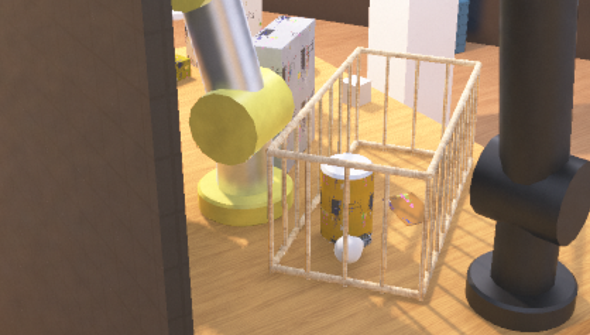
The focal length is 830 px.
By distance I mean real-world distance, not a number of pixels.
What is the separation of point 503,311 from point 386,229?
0.170 meters

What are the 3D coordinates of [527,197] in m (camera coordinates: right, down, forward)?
(0.261, 0.034, 0.919)

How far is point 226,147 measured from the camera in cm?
116.3

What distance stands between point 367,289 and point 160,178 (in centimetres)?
52.9

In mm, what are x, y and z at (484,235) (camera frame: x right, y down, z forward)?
(271, 98, 1177)

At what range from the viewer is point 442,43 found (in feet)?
8.826

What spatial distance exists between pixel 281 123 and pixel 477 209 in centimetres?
34.3

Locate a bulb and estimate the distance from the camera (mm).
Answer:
(352, 248), 1099 mm

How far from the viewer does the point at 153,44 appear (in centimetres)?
54.4

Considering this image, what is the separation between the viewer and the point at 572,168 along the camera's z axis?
904 millimetres

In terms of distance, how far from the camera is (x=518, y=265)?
97.5 cm

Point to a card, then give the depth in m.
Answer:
(408, 208), 1.245 m

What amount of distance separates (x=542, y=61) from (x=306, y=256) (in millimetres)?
408

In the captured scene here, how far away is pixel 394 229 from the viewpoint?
1.194 m

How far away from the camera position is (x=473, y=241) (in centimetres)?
116.4

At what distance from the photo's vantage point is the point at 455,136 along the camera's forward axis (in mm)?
1145

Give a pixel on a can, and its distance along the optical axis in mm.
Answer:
[336, 200], 1125 mm
